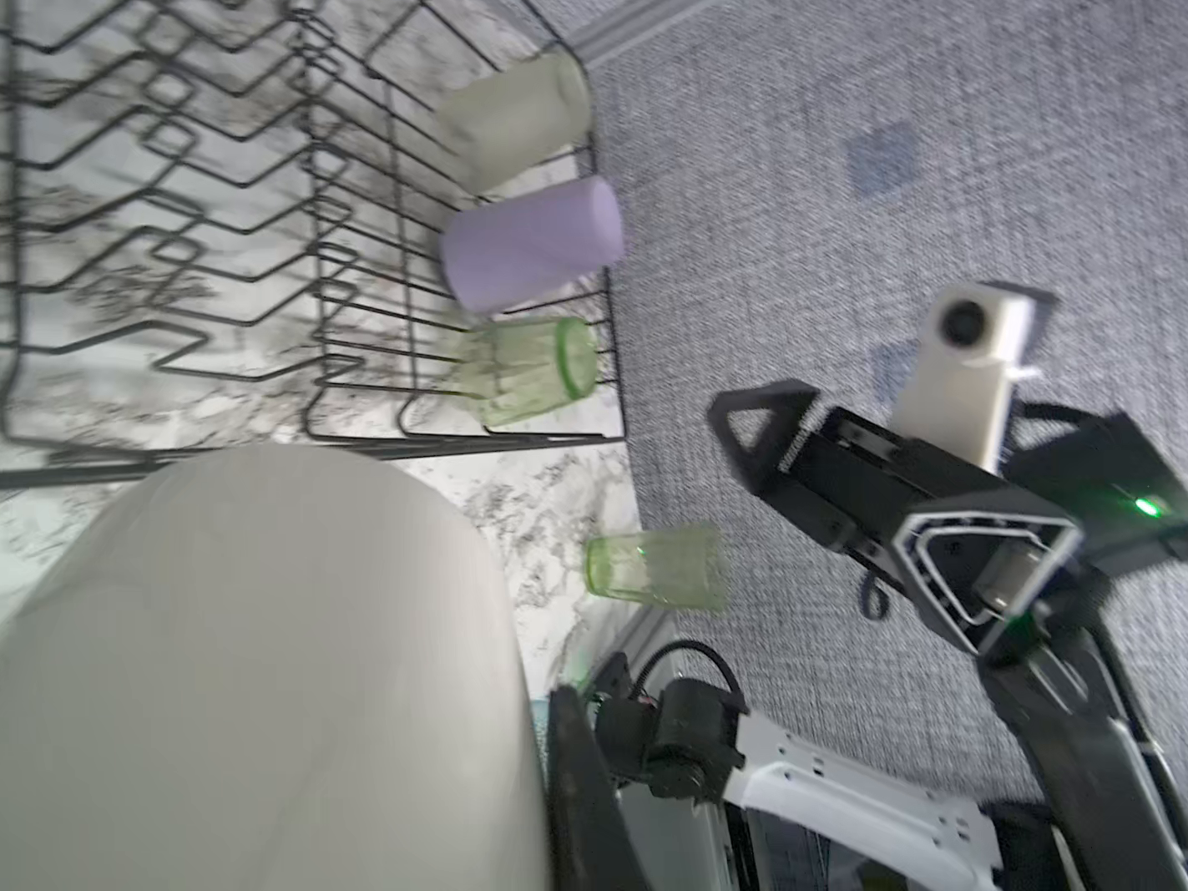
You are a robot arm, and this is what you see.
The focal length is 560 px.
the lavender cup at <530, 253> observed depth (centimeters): 42.6
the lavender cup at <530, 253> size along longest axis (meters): 0.144
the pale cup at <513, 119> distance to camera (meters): 0.445
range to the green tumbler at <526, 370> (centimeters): 42.8
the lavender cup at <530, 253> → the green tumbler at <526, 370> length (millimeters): 83
